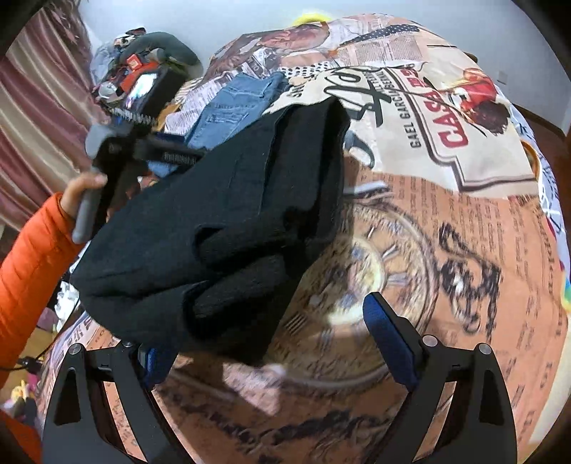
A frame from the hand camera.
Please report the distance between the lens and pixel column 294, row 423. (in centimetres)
Approximately 8.2cm.
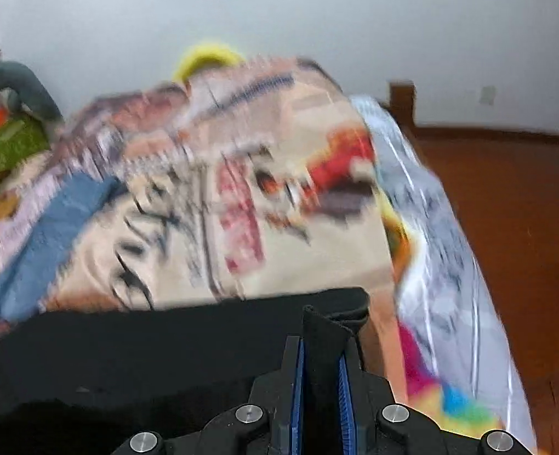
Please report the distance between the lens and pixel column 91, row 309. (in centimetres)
Approximately 30.3cm.
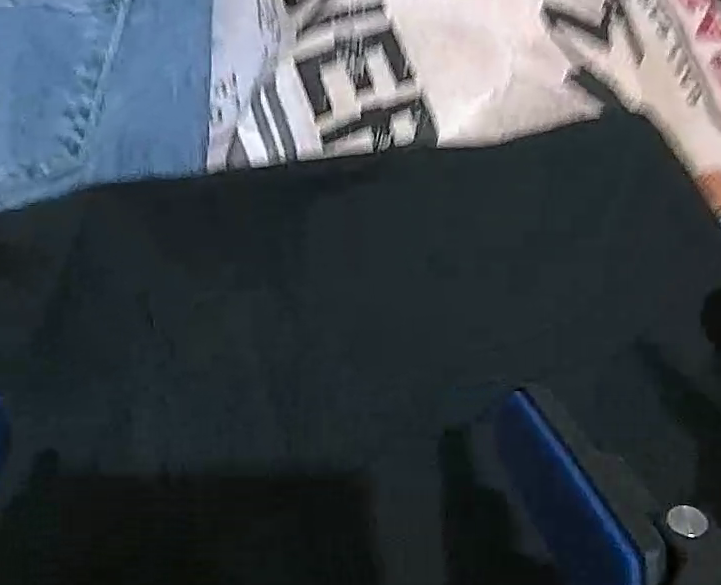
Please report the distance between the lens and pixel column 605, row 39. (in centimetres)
Approximately 25.9cm.
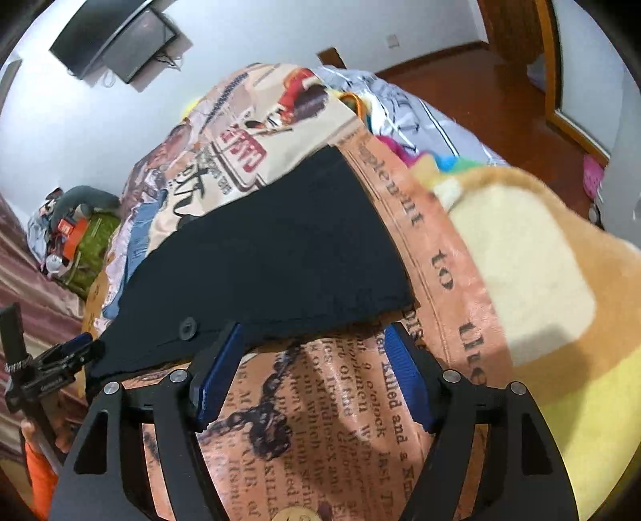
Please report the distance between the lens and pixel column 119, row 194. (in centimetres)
Approximately 133.8cm.
